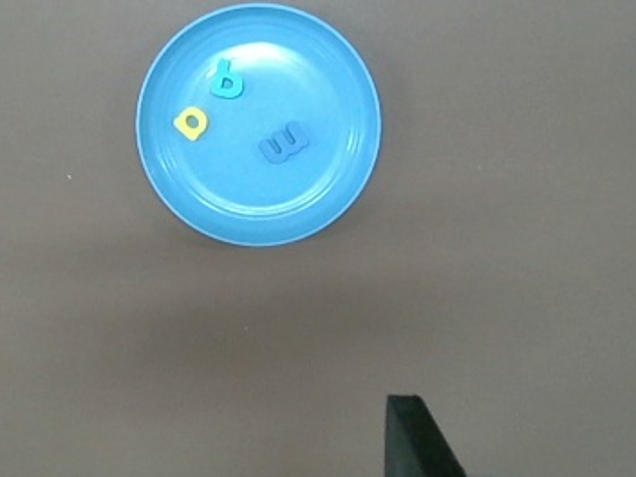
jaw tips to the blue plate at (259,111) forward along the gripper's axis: 423 mm
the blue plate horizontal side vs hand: Right
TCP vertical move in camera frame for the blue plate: Up
